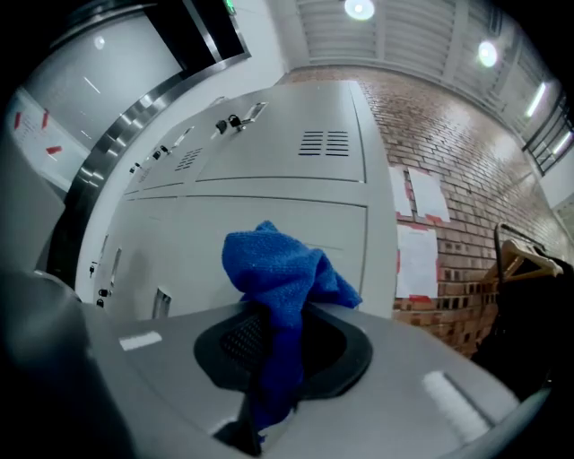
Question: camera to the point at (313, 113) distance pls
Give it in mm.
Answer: around 203 millimetres

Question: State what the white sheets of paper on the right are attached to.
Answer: The white sheets of paper are taped to the brick wall.

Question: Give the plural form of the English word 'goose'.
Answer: Geese

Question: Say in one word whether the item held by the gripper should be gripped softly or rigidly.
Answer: Softly

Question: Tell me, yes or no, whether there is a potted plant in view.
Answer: No, there isn't one.

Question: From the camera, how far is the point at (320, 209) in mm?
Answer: around 130 millimetres

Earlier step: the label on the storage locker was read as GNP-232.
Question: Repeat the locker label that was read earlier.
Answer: The locker label was read as GNP-232.

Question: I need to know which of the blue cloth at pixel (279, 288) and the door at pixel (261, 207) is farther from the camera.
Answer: the door

